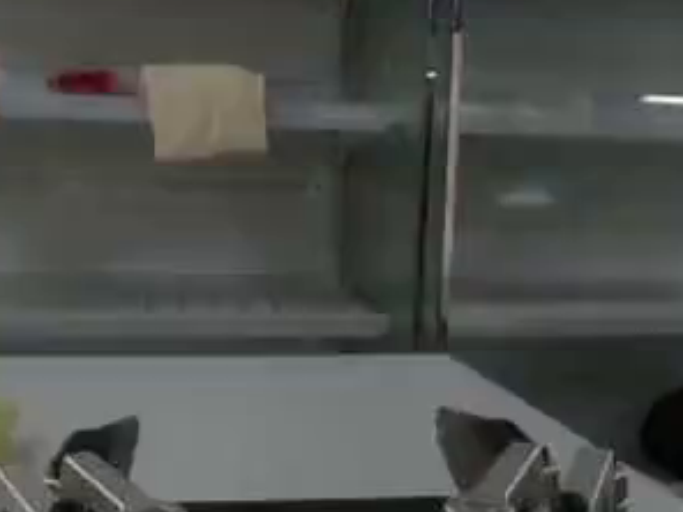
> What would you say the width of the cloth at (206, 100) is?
I'd estimate 19.5 centimeters.
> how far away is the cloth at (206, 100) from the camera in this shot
126.6 centimeters.
